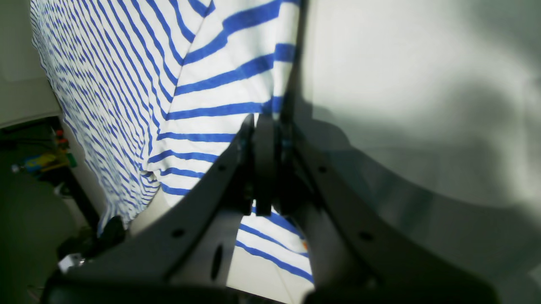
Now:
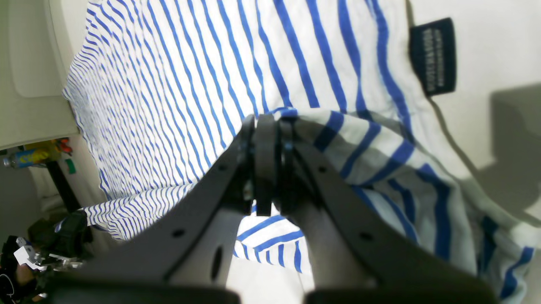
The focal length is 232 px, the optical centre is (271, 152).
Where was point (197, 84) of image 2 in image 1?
out of view
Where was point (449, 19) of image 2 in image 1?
out of view
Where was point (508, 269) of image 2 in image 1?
out of view
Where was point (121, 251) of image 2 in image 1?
on the gripper
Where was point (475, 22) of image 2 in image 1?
out of view
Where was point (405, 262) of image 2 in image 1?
on the gripper
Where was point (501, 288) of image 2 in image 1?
out of view
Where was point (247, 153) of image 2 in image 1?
on the gripper
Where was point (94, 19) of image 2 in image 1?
out of view
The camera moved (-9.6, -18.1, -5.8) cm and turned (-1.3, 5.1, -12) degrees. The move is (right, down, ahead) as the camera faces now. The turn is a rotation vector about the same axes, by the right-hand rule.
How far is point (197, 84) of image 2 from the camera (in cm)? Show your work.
Match in image 1: out of view, so can't triangulate
Estimated depth ≈ 21.7 cm
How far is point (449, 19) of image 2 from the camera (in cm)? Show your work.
Match in image 1: out of view, so can't triangulate
Estimated depth ≈ 9.6 cm
